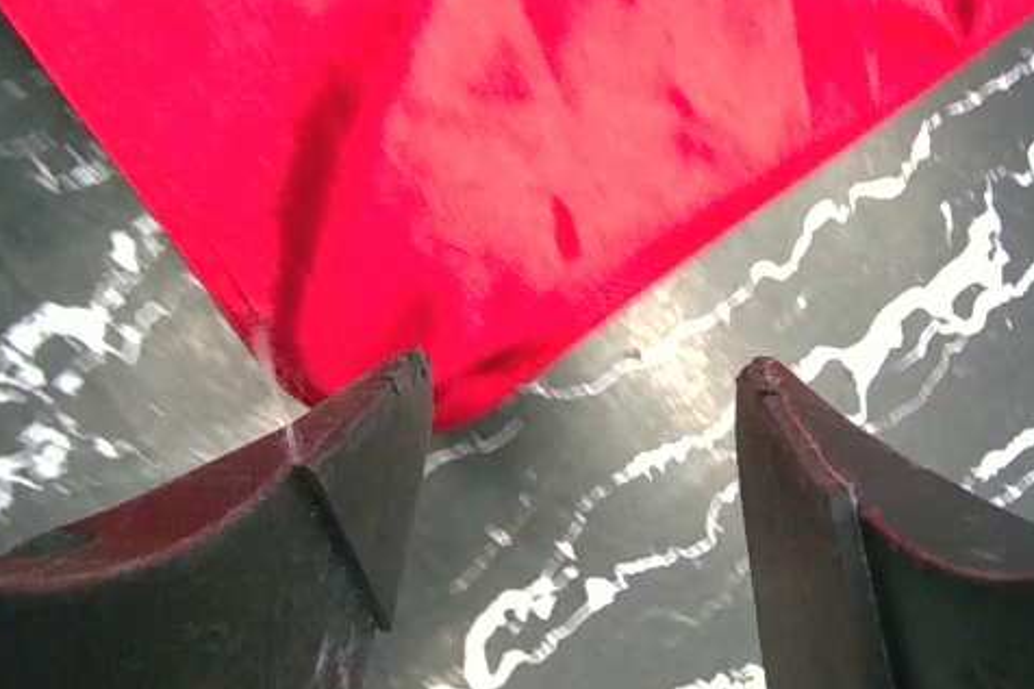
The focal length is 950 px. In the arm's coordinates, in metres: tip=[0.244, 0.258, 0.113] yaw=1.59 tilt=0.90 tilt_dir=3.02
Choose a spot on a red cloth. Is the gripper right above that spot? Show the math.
Red cloth: at (465, 1)
Where the gripper would land: (527, 339)
Offset right in the picture ≈ -0.015 m
Offset up in the picture ≈ 0.085 m
Picture right, in the arm's axes = (cos(yaw), sin(yaw)) = (cos(1.59), sin(1.59)) = (-0.019, 1.000)
Picture up, in the arm's axes = (-sin(yaw), cos(yaw)) = (-1.000, -0.019)
Move = offset right × picture right + offset up × picture up = -0.015 × (-0.019, 1.000) + 0.085 × (-1.000, -0.019) = (-0.085, -0.017) m
Target = tip + move = (0.244, 0.258) + (-0.085, -0.017) = (0.159, 0.241) m
Distance to move = √((-0.085)² + (-0.017)²) = 0.087 m
Lined up (within 0.02 m)? 0.087 ≥ 0.02, so no
